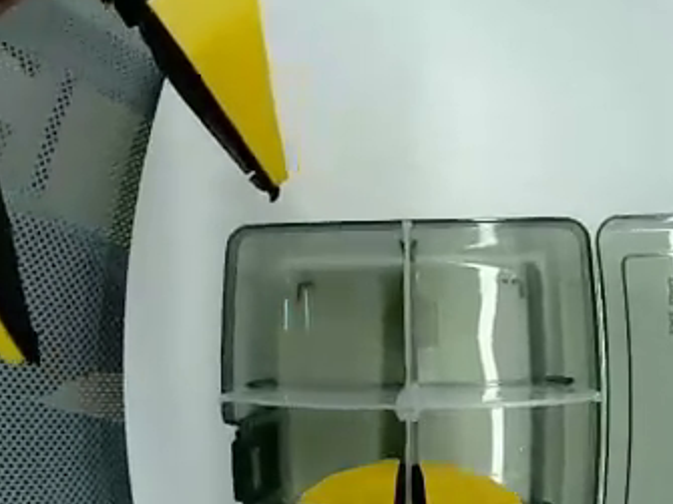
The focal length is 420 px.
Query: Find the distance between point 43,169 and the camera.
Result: About 18.2 cm.
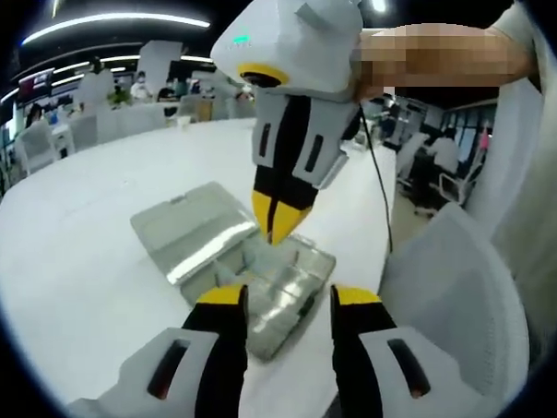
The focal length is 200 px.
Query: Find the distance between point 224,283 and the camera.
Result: About 22.2 cm.
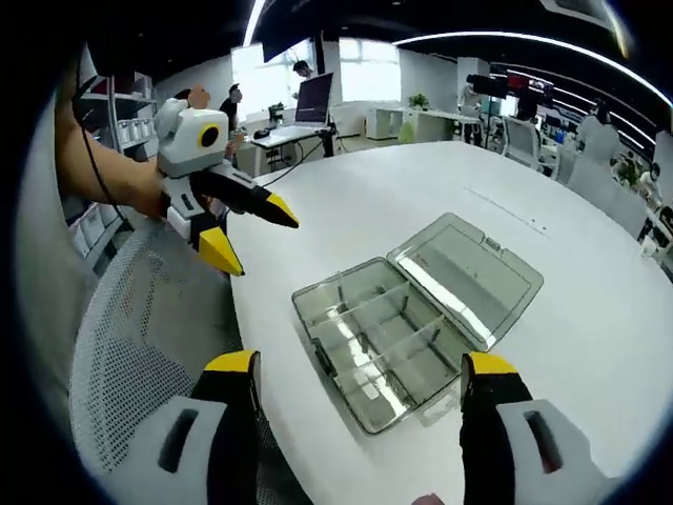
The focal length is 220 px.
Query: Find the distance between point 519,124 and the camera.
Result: About 129.4 cm.
